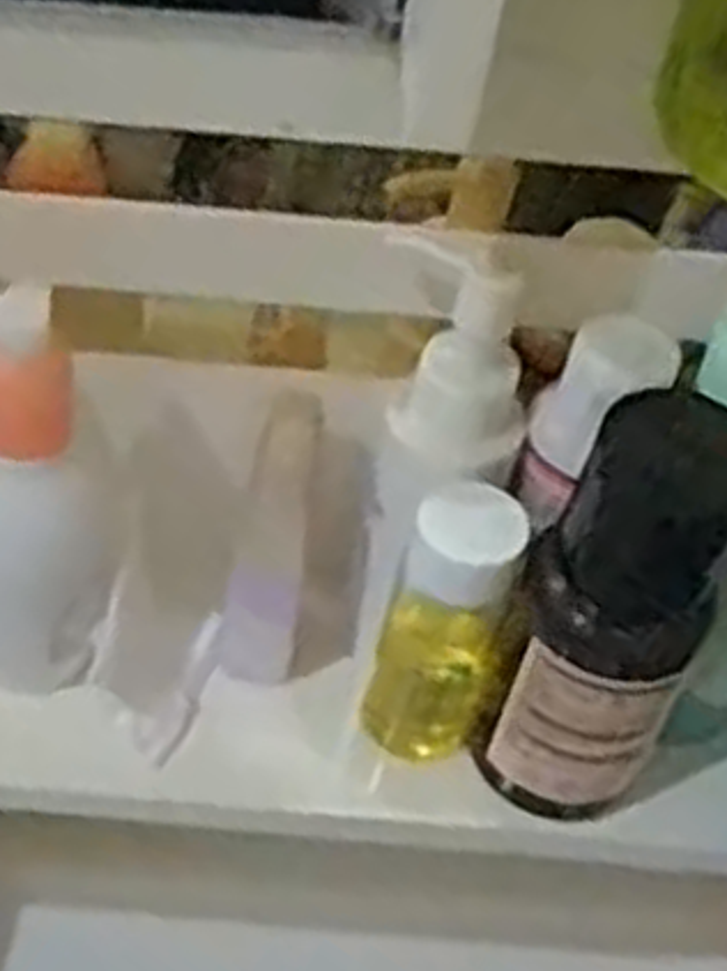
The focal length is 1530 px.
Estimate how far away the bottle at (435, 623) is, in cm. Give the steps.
Edge pixels: (487, 483), (409, 764)
Actual span ≈ 8.5 cm
Span in the image = √((487 − 409)² + (764 − 483)²) = 292 px
Distance from the camera = focal length × actual span ÷ span in the image = 1530 × 8.5 ÷ 292 = 44.5 cm
